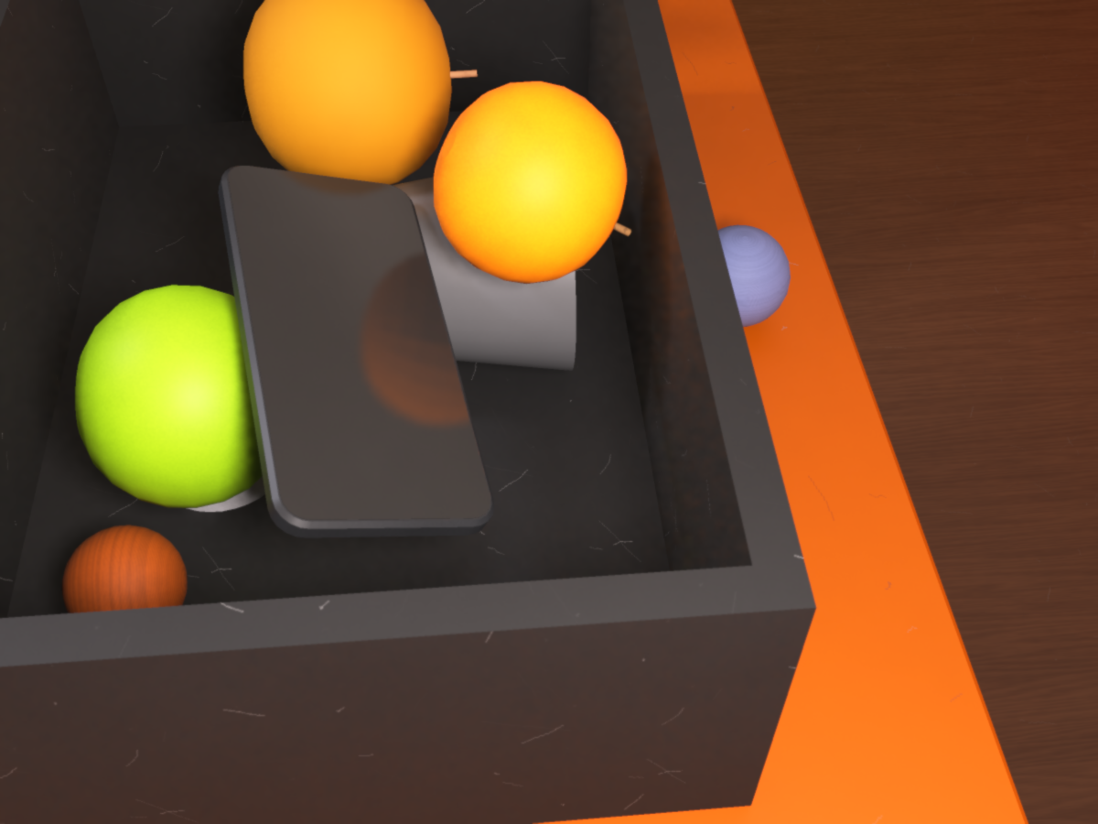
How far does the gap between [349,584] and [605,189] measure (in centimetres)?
16.6

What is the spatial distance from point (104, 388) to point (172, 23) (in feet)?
0.832

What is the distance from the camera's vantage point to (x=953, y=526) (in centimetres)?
140.5

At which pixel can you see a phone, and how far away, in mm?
[349, 360], 386 mm

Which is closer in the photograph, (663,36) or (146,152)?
(663,36)

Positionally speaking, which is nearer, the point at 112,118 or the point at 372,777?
the point at 372,777

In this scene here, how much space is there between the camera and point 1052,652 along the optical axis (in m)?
1.301

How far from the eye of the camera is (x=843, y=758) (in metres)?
0.400

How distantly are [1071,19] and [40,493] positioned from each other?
207.1 centimetres

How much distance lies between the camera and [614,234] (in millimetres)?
543

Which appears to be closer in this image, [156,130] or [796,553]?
[796,553]

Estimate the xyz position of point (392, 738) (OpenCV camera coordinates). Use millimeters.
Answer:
(-42, 88, 330)

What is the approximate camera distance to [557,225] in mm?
384

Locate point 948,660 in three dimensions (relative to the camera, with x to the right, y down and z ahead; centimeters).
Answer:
(13.8, 8.6, 42.3)

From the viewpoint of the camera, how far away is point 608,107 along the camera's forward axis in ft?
1.763

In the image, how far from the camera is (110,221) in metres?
0.561

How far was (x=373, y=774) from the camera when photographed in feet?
1.135

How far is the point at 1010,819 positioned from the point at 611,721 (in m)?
0.147
